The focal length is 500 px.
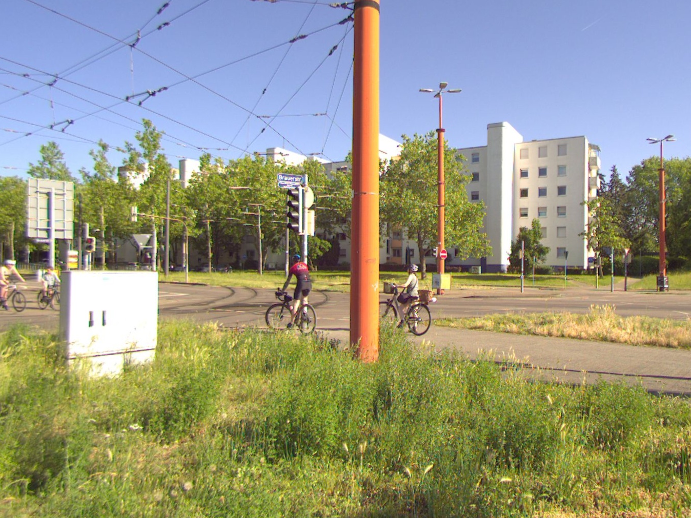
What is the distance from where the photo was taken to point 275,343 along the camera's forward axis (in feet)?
26.1

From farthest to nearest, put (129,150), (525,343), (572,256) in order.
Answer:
1. (572,256)
2. (129,150)
3. (525,343)

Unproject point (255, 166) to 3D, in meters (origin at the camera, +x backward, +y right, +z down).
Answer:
(-54.31, -9.38, -9.32)

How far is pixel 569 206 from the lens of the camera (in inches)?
2653

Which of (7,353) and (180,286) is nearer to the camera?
(7,353)

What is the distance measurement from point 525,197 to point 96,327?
2786 inches

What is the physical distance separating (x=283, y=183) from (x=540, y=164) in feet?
214

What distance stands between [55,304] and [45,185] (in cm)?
2812

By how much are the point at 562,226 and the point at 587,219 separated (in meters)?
11.6

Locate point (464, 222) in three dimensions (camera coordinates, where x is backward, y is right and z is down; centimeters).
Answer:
(-5388, 1302, -384)

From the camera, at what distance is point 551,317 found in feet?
39.5

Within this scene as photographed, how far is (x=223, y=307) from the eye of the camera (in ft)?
64.8

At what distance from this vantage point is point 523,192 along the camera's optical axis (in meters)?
71.3

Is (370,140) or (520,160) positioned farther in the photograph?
(520,160)

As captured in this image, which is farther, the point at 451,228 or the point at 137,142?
the point at 451,228

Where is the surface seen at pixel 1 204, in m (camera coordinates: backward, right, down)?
(-67.18, -42.48, -6.49)

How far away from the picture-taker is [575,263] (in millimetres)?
62196

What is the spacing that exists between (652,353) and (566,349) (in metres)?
1.42

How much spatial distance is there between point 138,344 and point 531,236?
186 feet

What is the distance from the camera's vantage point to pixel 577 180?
66898 millimetres

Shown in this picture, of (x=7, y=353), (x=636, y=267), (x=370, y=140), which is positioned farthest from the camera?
(x=636, y=267)

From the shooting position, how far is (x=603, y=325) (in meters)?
11.3

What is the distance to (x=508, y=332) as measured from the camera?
38.0 ft
